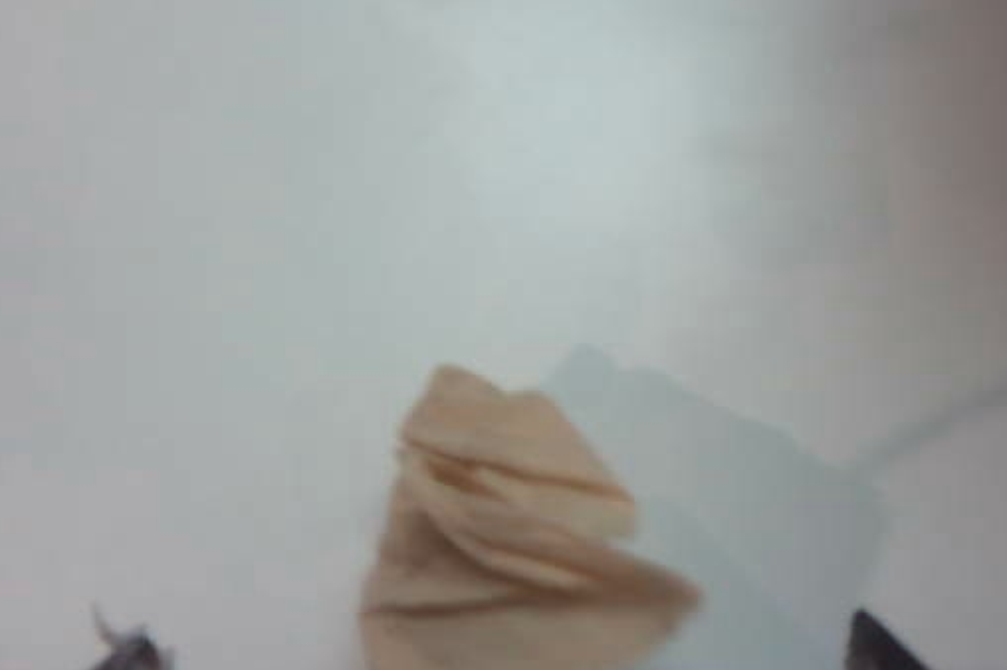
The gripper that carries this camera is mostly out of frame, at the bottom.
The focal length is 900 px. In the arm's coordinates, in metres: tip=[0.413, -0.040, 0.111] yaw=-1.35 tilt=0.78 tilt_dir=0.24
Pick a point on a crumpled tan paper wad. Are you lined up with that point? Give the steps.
Crumpled tan paper wad: at (514, 581)
Going straight down, the gripper lands at: (525, 630)
Error right in the picture ~ -0.003 m
Error up in the picture ~ 0.007 m
Picture right, in the arm's axes = (cos(yaw), sin(yaw)) = (cos(-1.35), sin(-1.35)) = (0.219, -0.976)
Picture up, in the arm's axes = (-sin(yaw), cos(yaw)) = (0.976, 0.219)
Move = error right * picture right + error up * picture up = -0.003 * (0.219, -0.976) + 0.007 * (0.976, 0.219) = (0.006, 0.004) m
New position = tip + move = (0.413, -0.040) + (0.006, 0.004) = (0.419, -0.036) m
Distance to move = sqrt(0.006**2 + 0.004**2) = 0.007 m
Lined up (within 0.02 m)? 0.007 < 0.02, so yes
